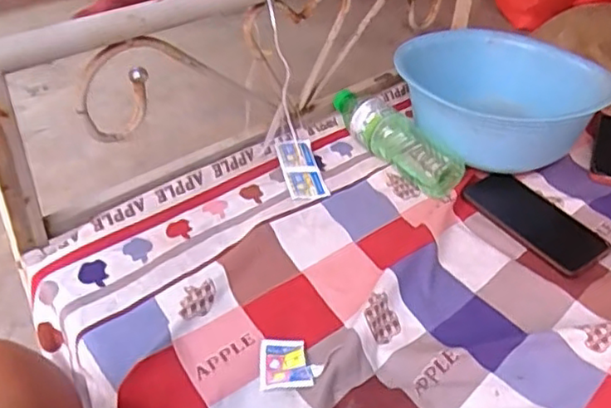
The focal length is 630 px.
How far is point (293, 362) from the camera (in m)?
0.554
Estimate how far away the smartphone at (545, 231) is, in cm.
73.3
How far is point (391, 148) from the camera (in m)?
0.795
